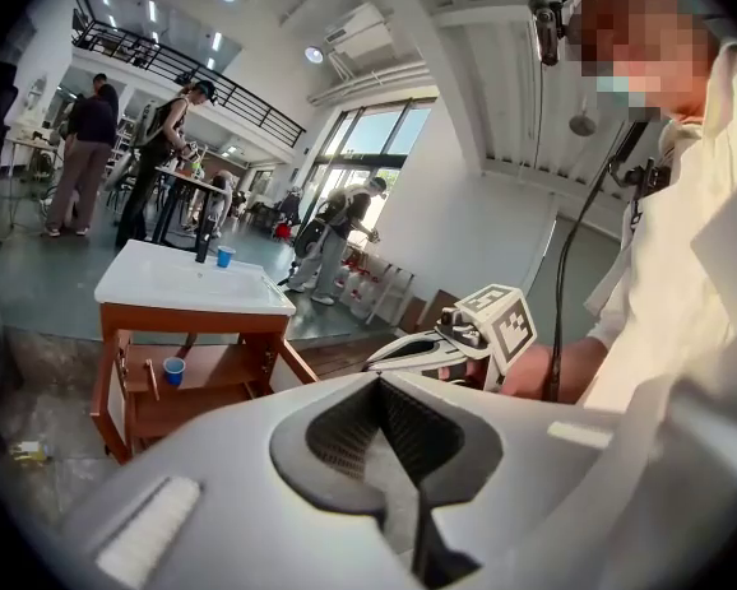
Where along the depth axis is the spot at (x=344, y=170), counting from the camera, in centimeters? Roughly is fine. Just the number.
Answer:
405
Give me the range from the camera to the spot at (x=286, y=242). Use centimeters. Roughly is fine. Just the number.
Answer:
460
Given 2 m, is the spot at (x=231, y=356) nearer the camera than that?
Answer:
Yes
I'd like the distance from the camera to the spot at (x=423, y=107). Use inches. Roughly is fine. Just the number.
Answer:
115
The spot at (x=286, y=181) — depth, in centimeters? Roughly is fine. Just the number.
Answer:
486
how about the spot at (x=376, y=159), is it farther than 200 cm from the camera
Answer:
Yes
